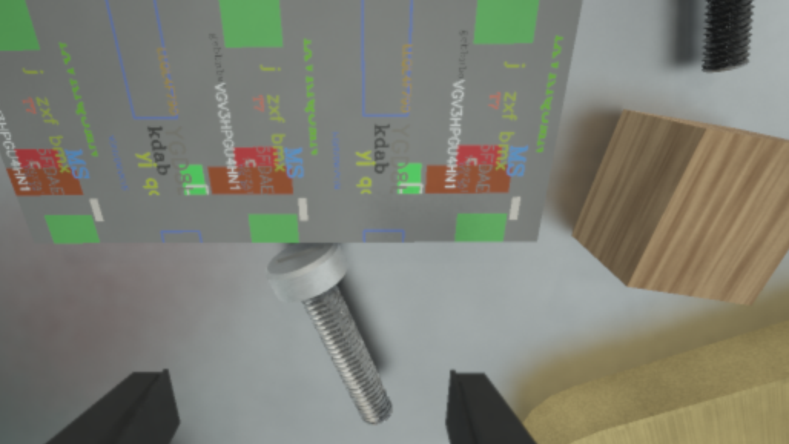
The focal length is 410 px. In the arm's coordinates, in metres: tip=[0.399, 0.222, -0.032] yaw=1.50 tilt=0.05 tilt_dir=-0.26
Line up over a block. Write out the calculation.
Block: pixel (700, 205)
Going straight down, the gripper lands at: (331, 274)
Offset right in the picture ≈ 0.110 m
Offset up in the picture ≈ 0.032 m
Picture right, in the arm's axes = (cos(yaw), sin(yaw)) = (cos(1.50), sin(1.50)) = (0.071, 0.997)
Picture up, in the arm's axes = (-sin(yaw), cos(yaw)) = (-0.997, 0.071)
Move = offset right × picture right + offset up × picture up = 0.110 × (0.071, 0.997) + 0.032 × (-0.997, 0.071) = (-0.024, 0.112) m
Goal = tip + move = (0.399, 0.222) + (-0.024, 0.112) = (0.375, 0.334) m
Distance to move = √((-0.024)² + 0.112²) = 0.115 m
Already lined up (within 0.02 m)? 0.115 ≥ 0.02, so no
